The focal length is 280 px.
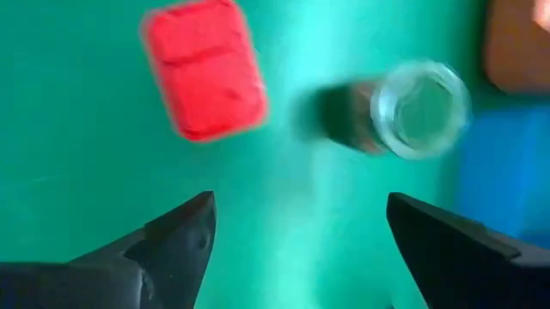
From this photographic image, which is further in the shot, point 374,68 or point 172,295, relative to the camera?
point 374,68

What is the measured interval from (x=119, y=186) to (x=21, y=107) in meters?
0.088

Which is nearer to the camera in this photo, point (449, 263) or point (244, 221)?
point (449, 263)

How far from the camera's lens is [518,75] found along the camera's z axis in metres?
0.205

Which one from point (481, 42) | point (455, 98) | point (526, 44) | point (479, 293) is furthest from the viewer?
point (481, 42)

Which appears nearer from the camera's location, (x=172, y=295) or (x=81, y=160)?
(x=172, y=295)

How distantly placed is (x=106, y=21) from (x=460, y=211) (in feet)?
1.094

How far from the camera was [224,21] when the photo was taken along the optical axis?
0.438 feet

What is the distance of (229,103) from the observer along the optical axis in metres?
0.138

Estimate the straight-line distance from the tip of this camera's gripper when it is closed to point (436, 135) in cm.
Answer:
6.9

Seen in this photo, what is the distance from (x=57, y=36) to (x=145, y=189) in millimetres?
127

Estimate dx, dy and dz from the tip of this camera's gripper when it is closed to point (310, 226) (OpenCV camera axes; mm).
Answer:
(17, 43, 134)

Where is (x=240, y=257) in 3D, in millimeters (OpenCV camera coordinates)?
(-34, 89, 240)

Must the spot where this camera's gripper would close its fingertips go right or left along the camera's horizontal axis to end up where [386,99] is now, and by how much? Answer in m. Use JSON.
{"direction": "right", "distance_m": 0.037}

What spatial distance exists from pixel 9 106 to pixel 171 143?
0.385ft

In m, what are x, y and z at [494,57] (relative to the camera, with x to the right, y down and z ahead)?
(0.172, -0.079, 0.220)

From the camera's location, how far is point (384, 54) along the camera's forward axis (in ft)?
0.742

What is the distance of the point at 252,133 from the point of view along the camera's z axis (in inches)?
8.85

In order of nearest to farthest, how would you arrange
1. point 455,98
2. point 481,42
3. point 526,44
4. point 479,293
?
point 479,293
point 455,98
point 526,44
point 481,42

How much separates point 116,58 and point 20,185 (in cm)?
12.3

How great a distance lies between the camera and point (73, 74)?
20.4cm

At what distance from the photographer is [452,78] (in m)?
0.123

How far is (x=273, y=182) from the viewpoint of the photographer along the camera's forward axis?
0.233 m

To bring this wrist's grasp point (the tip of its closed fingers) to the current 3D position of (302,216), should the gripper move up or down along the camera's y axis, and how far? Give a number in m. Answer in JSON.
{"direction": "down", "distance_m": 0.034}

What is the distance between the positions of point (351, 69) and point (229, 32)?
0.404 ft

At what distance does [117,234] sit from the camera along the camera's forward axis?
0.226 m

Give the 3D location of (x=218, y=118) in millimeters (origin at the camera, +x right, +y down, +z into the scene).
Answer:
(-30, -19, 139)
